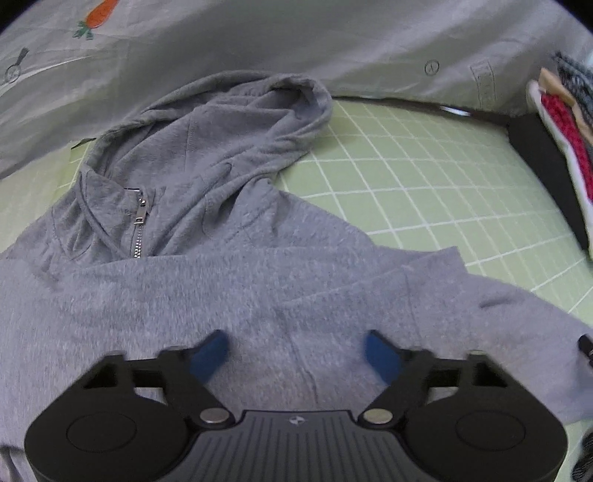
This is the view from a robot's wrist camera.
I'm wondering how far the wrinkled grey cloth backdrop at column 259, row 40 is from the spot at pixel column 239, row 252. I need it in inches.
~10.2 in.
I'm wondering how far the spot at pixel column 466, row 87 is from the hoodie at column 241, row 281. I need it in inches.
~17.1 in.
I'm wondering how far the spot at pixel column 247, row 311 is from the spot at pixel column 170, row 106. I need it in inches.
~10.0 in.
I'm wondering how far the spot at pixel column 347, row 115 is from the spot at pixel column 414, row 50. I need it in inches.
~5.5 in.
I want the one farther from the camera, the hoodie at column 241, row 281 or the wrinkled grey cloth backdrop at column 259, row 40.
The wrinkled grey cloth backdrop.
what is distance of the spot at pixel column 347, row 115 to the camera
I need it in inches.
~12.2 in.
